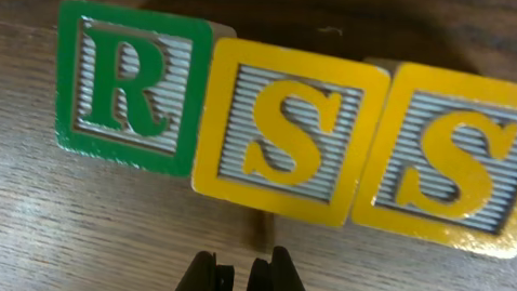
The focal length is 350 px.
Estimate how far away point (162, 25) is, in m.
0.065
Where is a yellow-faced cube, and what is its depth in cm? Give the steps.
Pixel: (294, 101)
Opposite edges: (204, 116), (368, 149)
Apparent size = √((368 - 204)² + (149 - 116)²) = 167 px
True size ≈ 3.1 cm
Depth = focal length × true size / apparent size = 350 × 3.1 / 167 = 6.5 cm
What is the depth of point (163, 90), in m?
0.068
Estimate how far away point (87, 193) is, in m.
0.113
